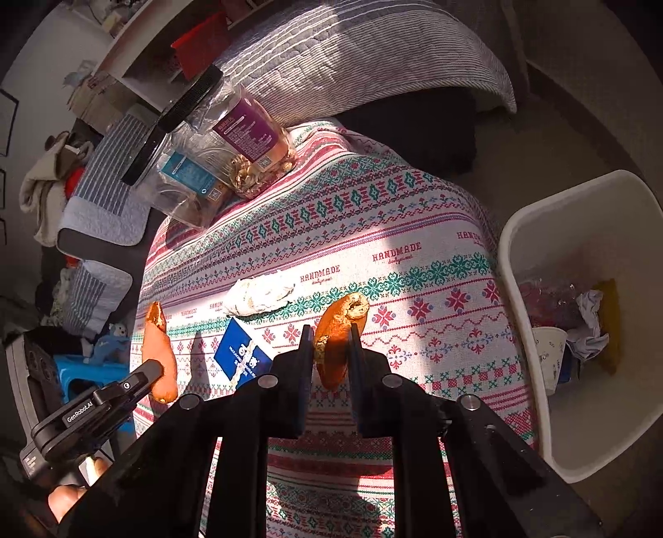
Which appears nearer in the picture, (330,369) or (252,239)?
(330,369)

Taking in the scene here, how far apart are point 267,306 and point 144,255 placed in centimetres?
75.7

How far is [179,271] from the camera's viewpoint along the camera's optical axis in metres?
0.358

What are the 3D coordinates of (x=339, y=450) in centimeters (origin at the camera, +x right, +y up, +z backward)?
(0.7, -14.6, -16.9)

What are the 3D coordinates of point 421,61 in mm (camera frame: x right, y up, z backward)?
(106, 246, -212)

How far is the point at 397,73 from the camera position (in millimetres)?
239

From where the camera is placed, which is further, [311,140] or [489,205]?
[489,205]

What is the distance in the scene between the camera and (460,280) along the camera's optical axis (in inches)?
6.64

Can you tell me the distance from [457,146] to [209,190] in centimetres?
42.0

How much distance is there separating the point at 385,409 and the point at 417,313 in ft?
0.385

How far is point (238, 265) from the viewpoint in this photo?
0.938ft

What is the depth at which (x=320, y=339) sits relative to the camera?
0.439 feet

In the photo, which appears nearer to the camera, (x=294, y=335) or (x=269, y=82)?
(x=294, y=335)

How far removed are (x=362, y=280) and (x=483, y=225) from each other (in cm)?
13.8

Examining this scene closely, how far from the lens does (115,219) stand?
607 millimetres

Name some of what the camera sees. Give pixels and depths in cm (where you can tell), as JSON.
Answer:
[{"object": "blue stool", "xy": [83, 368]}, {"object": "white bin", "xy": [535, 232], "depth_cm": 16.2}, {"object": "blue packet", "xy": [243, 358], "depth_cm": 22.1}, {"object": "crumpled white wrapper", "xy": [259, 295], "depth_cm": 22.5}]

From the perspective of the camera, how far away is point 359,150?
1.014 feet

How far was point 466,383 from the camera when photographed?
0.474ft
